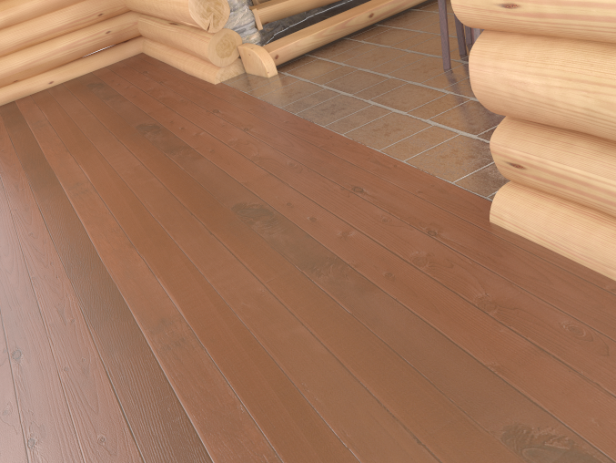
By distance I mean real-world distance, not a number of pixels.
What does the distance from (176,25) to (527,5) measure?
628cm

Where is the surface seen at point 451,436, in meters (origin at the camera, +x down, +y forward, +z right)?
(0.65, 2.59, 0.46)

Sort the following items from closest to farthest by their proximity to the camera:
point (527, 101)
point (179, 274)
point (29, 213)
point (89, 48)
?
point (527, 101), point (179, 274), point (29, 213), point (89, 48)

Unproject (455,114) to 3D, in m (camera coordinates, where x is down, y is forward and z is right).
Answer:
(-0.75, 5.08, 0.94)

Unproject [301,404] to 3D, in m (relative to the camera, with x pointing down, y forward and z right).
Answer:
(0.63, 2.98, -0.02)

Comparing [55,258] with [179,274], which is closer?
[179,274]

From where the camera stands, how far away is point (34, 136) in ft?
26.1

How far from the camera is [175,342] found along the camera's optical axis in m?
3.65

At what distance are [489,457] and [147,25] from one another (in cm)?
829

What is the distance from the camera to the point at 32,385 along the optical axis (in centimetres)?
371

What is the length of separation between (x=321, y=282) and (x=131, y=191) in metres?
2.36

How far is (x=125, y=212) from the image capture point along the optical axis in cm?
530

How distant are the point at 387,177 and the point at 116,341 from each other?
1.71m

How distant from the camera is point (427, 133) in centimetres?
493

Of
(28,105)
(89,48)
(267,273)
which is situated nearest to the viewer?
(267,273)

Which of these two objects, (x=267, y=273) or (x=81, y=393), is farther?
(x=267, y=273)

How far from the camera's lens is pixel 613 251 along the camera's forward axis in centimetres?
303

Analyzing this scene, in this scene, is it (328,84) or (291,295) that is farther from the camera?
(328,84)

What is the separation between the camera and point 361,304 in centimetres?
344

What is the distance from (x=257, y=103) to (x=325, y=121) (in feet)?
3.66

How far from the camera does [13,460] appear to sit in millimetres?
3243

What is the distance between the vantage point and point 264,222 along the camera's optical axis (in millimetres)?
4497

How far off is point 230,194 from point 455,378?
8.26 feet
